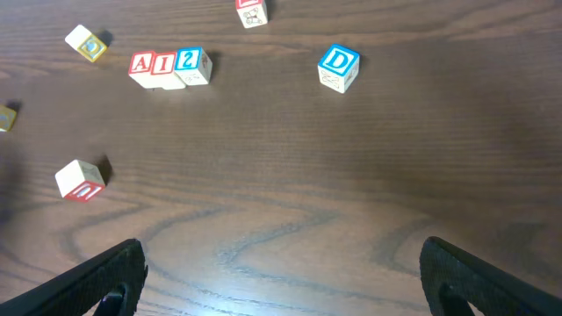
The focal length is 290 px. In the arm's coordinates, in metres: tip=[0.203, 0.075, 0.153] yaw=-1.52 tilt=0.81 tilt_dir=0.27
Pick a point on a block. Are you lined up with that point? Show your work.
Block: at (338, 65)
Going straight down, the gripper lands at: (322, 262)
Error right in the image ≈ 0.027 m
Error up in the image ≈ 0.176 m
Image right, in the arm's axes = (cos(yaw), sin(yaw)) = (cos(-1.52), sin(-1.52)) = (0.051, -0.999)
Image up, in the arm's axes = (-sin(yaw), cos(yaw)) = (0.999, 0.051)
Move = error right × image right + error up × image up = 0.027 × (0.051, -0.999) + 0.176 × (0.999, 0.051) = (0.177, -0.018) m
Goal = tip + move = (0.203, 0.075) + (0.177, -0.018) = (0.380, 0.057) m
Length of the move = √(0.177² + (-0.018)²) = 0.178 m
Lined up (within 0.02 m)? 0.178 ≥ 0.02, so no
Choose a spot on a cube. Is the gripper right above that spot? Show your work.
Cube: at (82, 40)
Going straight down, the gripper lands at: (322, 262)
Error right in the image ≈ -0.289 m
Error up in the image ≈ 0.264 m
Image right, in the arm's axes = (cos(yaw), sin(yaw)) = (cos(-1.52), sin(-1.52)) = (0.051, -0.999)
Image up, in the arm's axes = (-sin(yaw), cos(yaw)) = (0.999, 0.051)
Move = error right × image right + error up × image up = -0.289 × (0.051, -0.999) + 0.264 × (0.999, 0.051) = (0.249, 0.302) m
Goal = tip + move = (0.203, 0.075) + (0.249, 0.302) = (0.452, 0.377) m
Length of the move = √(0.249² + 0.302²) = 0.391 m
Lined up (within 0.02 m)? 0.391 ≥ 0.02, so no
